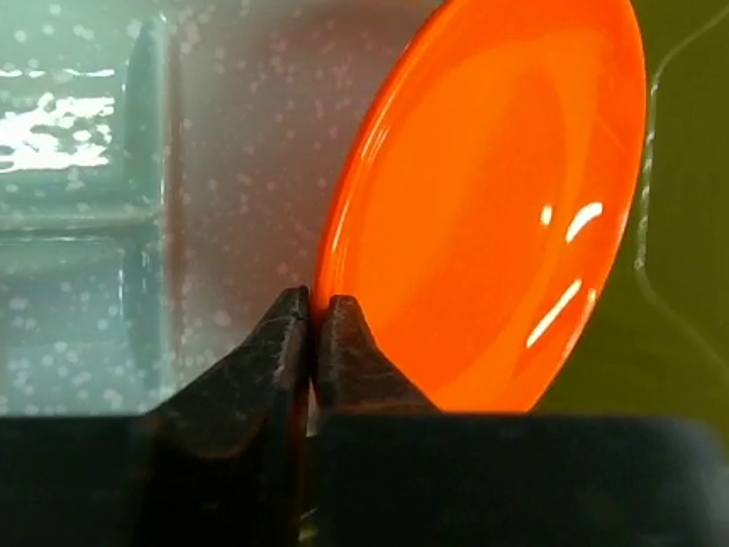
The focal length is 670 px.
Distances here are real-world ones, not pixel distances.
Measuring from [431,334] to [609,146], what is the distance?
3.52 inches

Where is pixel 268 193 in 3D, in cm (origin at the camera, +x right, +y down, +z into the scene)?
(-2.9, -2.4, 19.9)

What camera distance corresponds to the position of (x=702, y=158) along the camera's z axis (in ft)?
0.988

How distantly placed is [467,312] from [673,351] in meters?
0.157

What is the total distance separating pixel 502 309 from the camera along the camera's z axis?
0.219 metres

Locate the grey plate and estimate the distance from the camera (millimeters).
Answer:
(19,160), 158 millimeters

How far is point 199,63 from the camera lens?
0.178 meters

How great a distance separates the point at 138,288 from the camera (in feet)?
0.595

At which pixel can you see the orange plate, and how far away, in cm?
[494, 176], 19.5 cm

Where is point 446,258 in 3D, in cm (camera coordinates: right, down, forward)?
(2.3, -0.5, 19.1)

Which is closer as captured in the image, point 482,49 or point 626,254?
point 482,49

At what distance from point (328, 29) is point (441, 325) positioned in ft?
0.307

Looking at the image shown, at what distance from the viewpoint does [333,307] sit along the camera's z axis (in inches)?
5.15

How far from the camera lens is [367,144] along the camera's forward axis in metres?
0.127

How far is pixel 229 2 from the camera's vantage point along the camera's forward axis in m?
0.175

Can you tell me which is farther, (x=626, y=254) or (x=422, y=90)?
(x=626, y=254)

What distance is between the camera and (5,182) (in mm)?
157

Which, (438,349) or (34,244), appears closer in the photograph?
(34,244)

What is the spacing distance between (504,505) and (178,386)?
0.553ft
